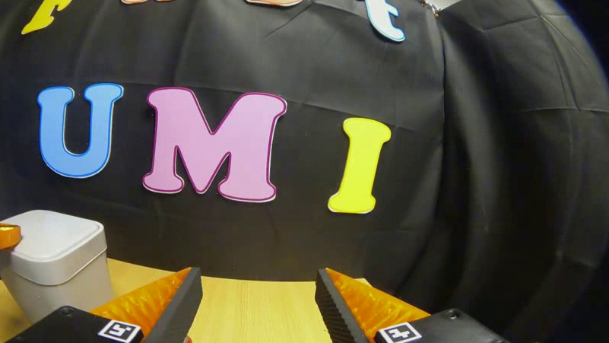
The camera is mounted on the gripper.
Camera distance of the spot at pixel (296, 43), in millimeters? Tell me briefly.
562mm.
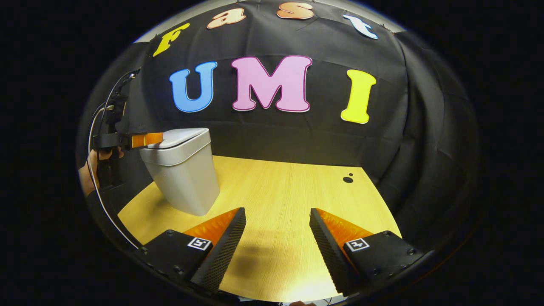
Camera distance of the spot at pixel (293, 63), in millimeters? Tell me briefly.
421mm.
